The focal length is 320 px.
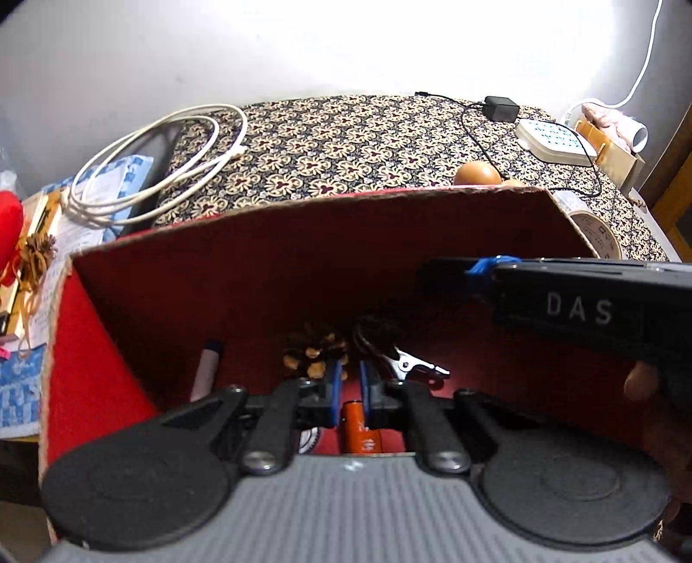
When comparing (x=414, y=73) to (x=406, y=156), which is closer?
(x=406, y=156)

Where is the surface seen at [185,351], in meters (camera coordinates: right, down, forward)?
(-0.130, 0.048, 0.217)

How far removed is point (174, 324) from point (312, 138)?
318mm

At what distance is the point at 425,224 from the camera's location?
7.05 inches

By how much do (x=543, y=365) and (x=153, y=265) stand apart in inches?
10.14

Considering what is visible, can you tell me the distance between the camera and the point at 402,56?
455 mm

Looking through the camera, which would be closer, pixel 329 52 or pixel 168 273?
pixel 168 273

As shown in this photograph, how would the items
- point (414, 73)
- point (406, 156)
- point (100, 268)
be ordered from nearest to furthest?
point (100, 268)
point (406, 156)
point (414, 73)

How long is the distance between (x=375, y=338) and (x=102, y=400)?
0.182 meters

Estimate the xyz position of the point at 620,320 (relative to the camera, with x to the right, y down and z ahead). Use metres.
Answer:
(0.066, 0.008, 0.060)

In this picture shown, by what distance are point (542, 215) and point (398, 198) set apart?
0.105 meters

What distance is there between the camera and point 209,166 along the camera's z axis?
332 mm

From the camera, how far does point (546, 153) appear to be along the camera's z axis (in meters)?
0.431

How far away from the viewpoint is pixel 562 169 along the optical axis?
44.4 cm

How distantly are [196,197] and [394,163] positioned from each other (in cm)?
24.5

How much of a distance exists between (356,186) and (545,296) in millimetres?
298

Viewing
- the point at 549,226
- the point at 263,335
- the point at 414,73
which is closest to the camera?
the point at 549,226

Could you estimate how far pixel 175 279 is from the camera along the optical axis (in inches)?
6.28

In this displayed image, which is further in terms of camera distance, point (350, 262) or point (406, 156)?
point (406, 156)

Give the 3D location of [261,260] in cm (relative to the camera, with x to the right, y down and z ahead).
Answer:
(-5.2, -1.5, 17.0)

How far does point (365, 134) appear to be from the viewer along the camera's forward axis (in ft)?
1.385

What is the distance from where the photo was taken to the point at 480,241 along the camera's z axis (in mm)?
202

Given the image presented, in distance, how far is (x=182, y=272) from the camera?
0.156m
